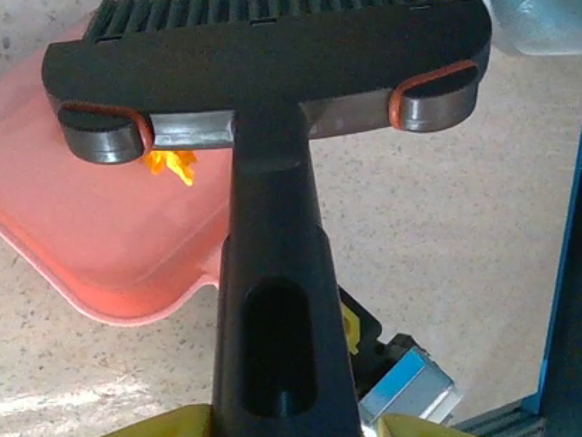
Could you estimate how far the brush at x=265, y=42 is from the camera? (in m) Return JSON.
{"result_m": 0.163}
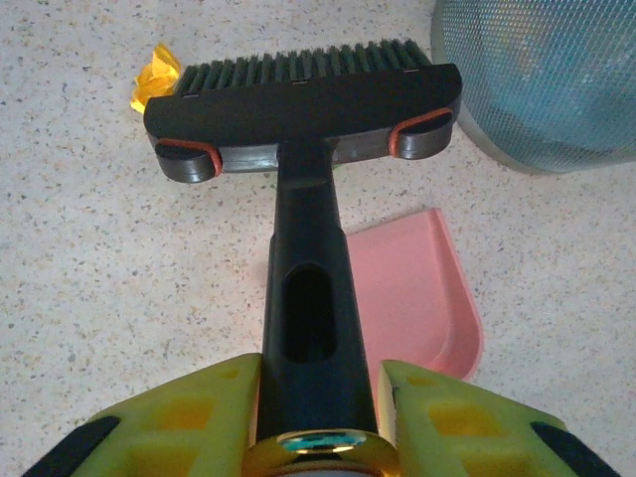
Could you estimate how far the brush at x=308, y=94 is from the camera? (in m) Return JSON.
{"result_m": 0.157}
